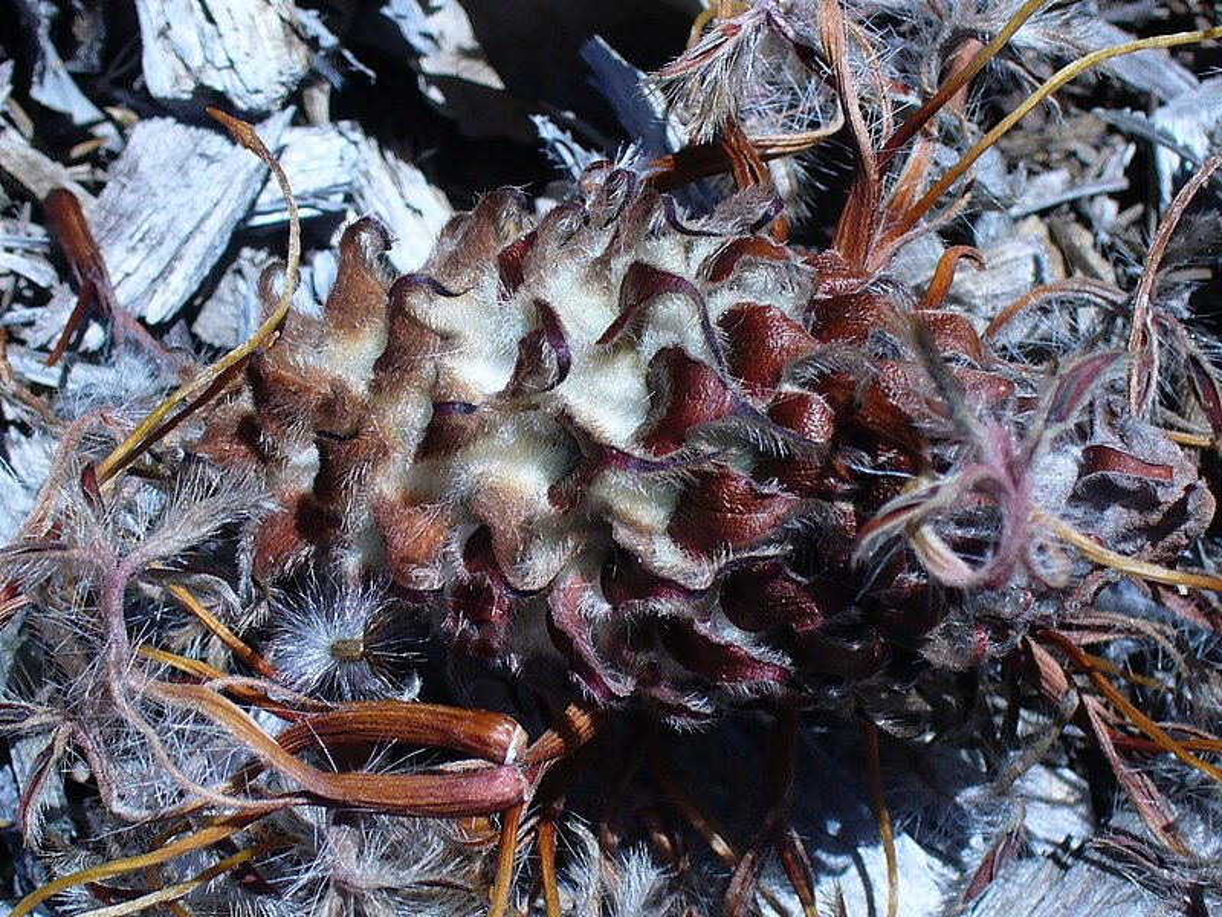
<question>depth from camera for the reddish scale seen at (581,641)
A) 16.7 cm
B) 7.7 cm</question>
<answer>B)</answer>
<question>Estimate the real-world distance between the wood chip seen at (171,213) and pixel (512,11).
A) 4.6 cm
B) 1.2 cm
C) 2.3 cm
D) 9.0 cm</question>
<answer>C)</answer>
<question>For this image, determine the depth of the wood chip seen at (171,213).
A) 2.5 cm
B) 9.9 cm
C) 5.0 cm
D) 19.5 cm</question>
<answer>B)</answer>
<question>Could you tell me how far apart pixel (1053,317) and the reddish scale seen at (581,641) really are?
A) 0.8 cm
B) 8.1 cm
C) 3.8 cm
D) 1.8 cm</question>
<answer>C)</answer>
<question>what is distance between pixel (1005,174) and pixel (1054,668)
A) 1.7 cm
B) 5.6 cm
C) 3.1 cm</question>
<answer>C)</answer>
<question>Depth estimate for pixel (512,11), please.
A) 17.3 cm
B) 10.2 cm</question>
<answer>B)</answer>
